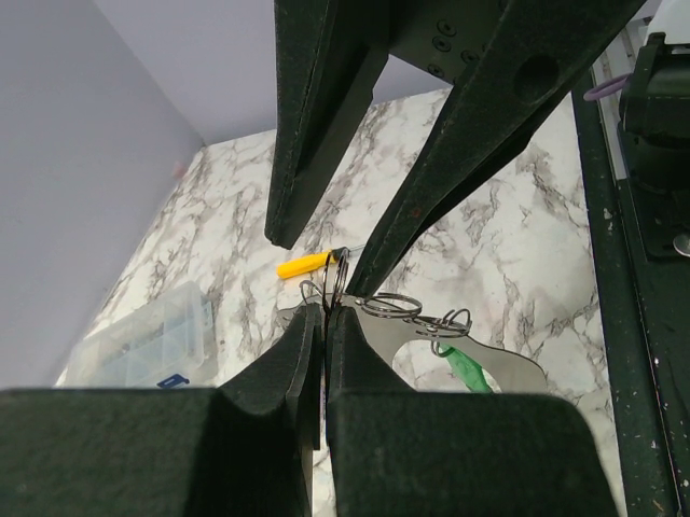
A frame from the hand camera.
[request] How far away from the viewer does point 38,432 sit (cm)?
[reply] 3.2 cm.
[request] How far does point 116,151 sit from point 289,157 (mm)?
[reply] 755 mm.
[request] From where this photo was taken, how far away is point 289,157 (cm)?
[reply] 11.6 cm.
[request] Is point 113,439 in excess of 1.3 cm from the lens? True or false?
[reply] True.
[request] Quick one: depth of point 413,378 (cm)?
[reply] 40.1 cm.
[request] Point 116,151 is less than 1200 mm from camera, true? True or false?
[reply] True.
